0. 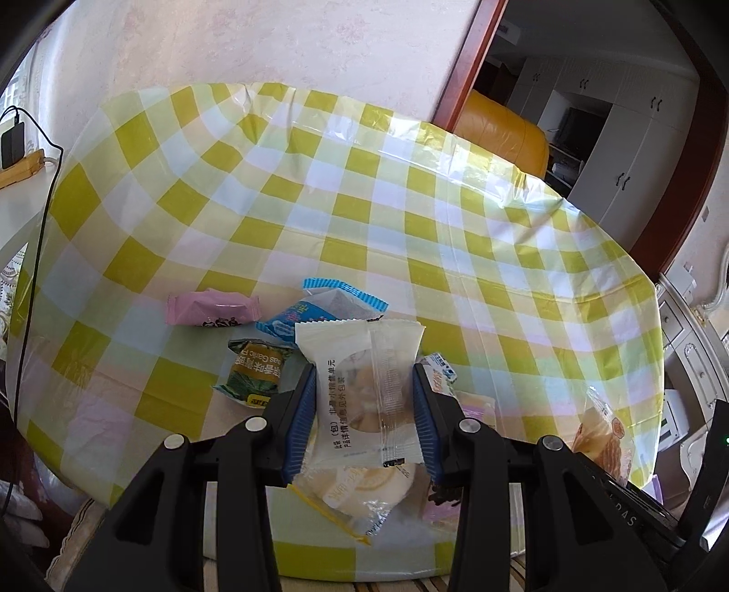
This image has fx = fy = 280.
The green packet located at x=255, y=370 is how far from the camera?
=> approximately 18.5 centimeters
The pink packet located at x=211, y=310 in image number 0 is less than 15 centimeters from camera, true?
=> nope
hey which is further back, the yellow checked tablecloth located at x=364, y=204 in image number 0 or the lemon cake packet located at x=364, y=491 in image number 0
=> the yellow checked tablecloth
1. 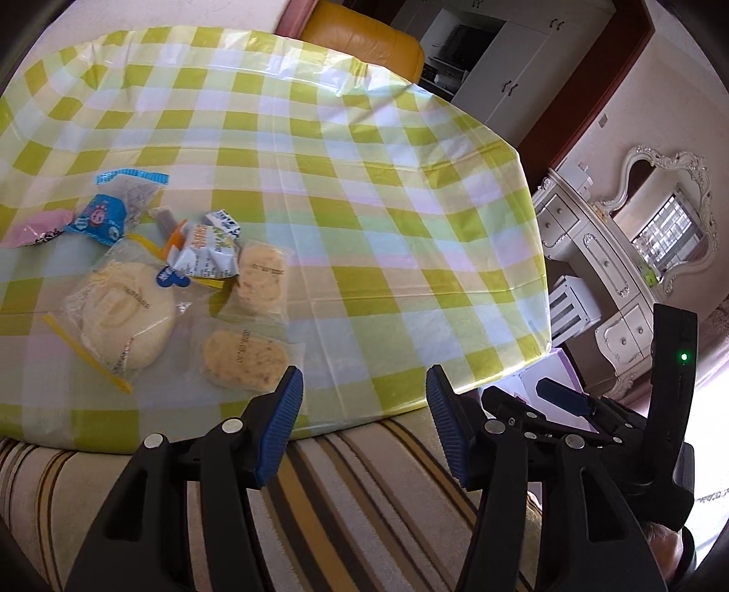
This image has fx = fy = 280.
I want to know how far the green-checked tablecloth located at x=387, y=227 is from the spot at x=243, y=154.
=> approximately 21.9 centimeters
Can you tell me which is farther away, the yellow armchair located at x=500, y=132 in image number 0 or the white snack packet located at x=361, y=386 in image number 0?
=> the yellow armchair
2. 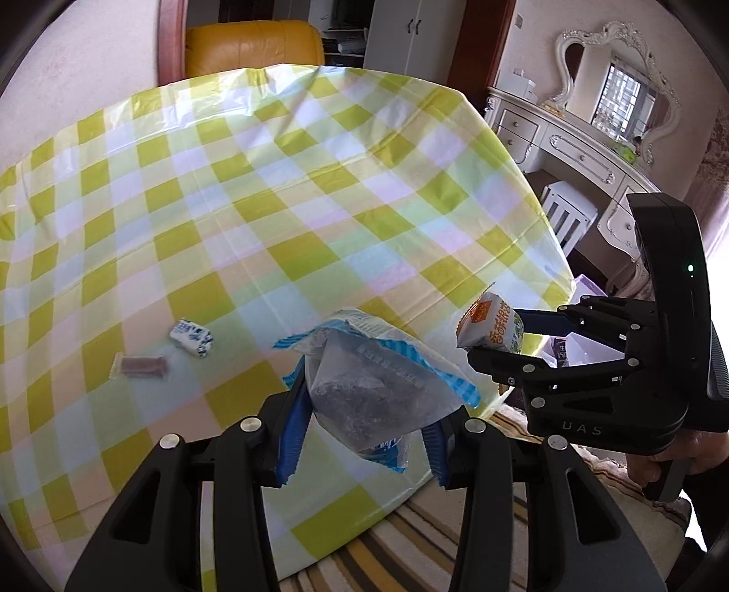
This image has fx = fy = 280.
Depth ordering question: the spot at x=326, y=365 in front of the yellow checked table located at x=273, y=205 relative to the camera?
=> yep
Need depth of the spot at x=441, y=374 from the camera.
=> approximately 7.9 centimeters
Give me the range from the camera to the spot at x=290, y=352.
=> approximately 20.6 centimeters
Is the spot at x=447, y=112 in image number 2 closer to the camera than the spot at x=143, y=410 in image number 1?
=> nope
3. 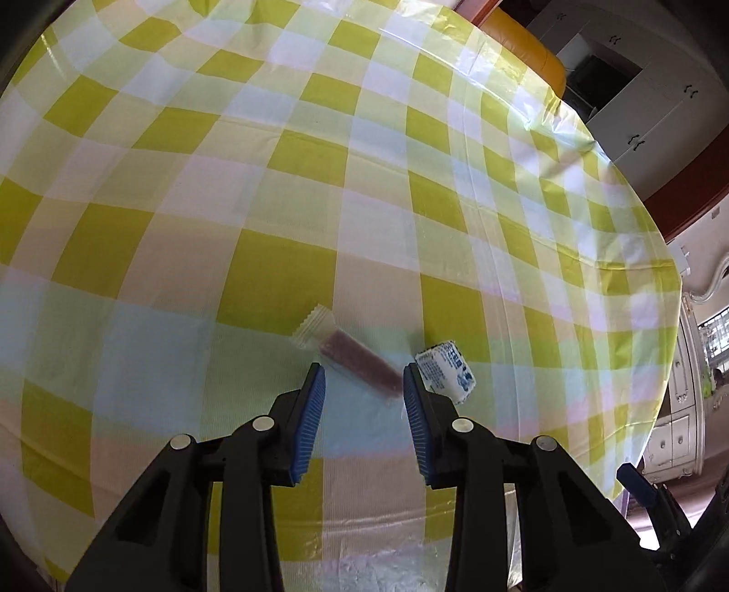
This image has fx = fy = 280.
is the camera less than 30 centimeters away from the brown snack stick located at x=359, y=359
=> yep
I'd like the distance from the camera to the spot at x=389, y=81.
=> approximately 25.0 centimeters
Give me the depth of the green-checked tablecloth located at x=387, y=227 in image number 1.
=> approximately 34.3 centimeters
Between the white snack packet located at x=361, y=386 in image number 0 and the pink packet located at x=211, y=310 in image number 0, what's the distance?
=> approximately 15.7 centimeters
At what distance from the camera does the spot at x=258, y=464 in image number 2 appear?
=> approximately 6.3 centimeters
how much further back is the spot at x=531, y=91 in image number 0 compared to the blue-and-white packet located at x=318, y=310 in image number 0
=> approximately 197.8 centimeters
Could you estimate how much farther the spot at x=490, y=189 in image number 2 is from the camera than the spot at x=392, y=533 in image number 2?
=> approximately 21.6 centimeters
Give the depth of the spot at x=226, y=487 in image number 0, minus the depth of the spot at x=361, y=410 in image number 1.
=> -14.3 centimeters
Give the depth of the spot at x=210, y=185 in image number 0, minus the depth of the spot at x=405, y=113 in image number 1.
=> -17.2 centimeters
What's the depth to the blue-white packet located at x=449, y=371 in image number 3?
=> approximately 14.0 centimeters
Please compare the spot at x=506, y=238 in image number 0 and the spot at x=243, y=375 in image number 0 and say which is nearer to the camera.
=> the spot at x=243, y=375 in image number 0
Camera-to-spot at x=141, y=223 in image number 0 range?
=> approximately 23.0 centimeters
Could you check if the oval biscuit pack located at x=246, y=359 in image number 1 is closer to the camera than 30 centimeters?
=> yep
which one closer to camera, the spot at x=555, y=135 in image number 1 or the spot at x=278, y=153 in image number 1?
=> the spot at x=278, y=153 in image number 1
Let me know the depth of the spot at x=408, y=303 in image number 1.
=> approximately 27.6 centimeters
